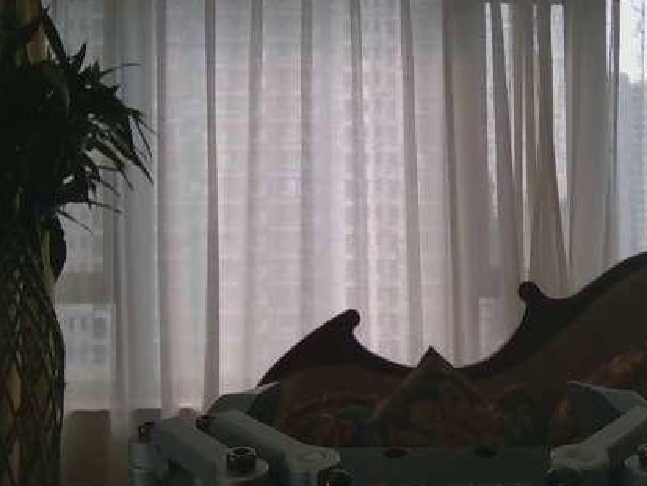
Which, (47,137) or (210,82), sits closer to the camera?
(47,137)

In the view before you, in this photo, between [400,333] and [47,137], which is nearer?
[47,137]

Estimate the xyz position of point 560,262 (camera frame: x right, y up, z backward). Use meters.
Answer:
(0.955, -0.078, -2.397)

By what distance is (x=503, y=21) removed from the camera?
2.48 m

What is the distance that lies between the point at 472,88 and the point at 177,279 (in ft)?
4.60

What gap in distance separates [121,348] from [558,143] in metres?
1.94

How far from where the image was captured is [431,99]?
8.097 ft

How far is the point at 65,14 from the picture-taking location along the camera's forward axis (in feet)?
8.29

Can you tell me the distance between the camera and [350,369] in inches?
71.25

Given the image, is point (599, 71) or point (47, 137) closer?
point (47, 137)

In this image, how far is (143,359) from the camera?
2.47 metres

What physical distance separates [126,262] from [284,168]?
0.71 meters

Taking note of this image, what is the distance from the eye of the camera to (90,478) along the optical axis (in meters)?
2.47

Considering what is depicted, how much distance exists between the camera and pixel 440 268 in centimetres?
244.0

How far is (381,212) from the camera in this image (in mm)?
2459

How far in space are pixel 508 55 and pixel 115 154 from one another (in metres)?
1.56

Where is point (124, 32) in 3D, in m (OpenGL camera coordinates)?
(-0.777, 0.831, -2.526)

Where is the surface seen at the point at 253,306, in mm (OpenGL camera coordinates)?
(-272, -248, -2459)

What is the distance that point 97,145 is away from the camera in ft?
6.50

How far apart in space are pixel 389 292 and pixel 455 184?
0.51 metres

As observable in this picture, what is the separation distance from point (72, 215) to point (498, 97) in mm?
1746
